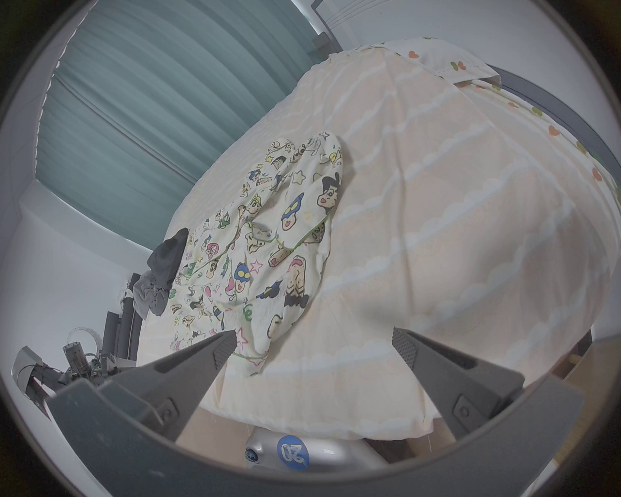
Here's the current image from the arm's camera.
<question>what is distance of the spot at pixel 173,230 to the camera
Measure in centimeters. Just the number.</question>
<answer>100.3</answer>
<question>what is distance of the spot at pixel 399,271 to the camera
Measure in centimeters. Just the number.</question>
<answer>14.9</answer>
<question>what is distance of the spot at pixel 447,175 to the camera
Measure in centimeters. Just the number.</question>
<answer>14.7</answer>
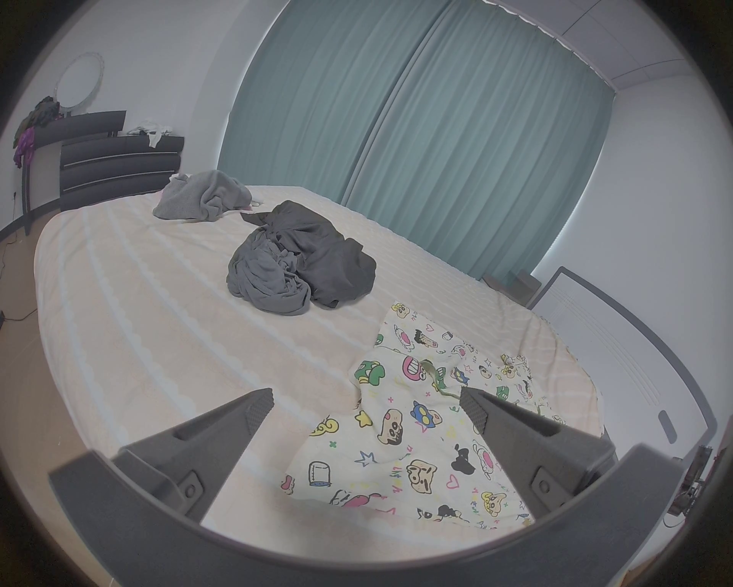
<question>what is distance of the spot at pixel 254,228 to the camera
Measure in centimeters. Just the number.</question>
<answer>51.5</answer>
<question>what is distance of the spot at pixel 341,112 to the camera
Measure in centimeters. Just the number.</question>
<answer>125.3</answer>
<question>what is distance of the spot at pixel 335,411 to the camera
Measure in centimeters. Just the number.</question>
<answer>22.4</answer>
